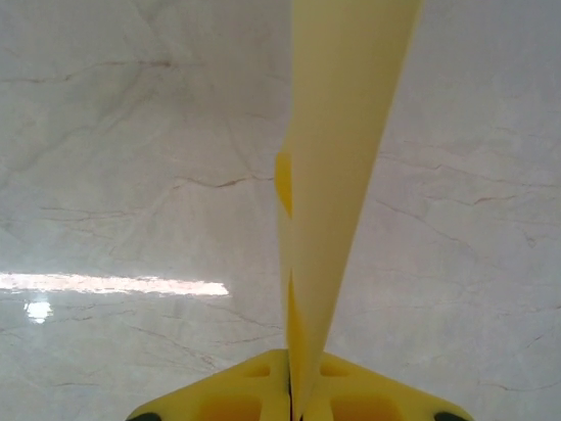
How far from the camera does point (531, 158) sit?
0.22 metres

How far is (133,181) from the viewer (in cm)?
16.7

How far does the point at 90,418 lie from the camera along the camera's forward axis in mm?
193

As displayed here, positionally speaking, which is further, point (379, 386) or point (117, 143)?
point (117, 143)

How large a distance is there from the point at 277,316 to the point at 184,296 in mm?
48

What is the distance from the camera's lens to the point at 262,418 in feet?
0.20

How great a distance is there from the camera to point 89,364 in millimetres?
185

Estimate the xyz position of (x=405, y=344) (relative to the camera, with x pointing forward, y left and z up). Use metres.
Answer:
(0.235, -0.074, -0.080)

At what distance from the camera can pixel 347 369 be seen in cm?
7.7

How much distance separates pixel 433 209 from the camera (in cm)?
21.2

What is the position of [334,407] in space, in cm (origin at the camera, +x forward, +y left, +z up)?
(6.7, -0.9, -3.4)

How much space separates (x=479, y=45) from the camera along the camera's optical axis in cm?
19.1

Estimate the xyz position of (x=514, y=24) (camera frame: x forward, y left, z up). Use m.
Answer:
(0.193, -0.114, 0.091)

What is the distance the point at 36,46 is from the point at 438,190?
0.617 feet

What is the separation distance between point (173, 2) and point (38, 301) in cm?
13.3

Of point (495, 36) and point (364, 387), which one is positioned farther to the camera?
point (495, 36)

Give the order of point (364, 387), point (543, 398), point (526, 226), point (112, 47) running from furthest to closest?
1. point (543, 398)
2. point (526, 226)
3. point (112, 47)
4. point (364, 387)

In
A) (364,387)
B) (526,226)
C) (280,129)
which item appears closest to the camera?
(364,387)

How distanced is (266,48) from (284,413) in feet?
0.47

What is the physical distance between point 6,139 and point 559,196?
0.28 m

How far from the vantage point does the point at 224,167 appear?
17.5 centimetres

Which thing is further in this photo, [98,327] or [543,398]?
[543,398]

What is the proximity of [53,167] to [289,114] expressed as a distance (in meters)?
0.10
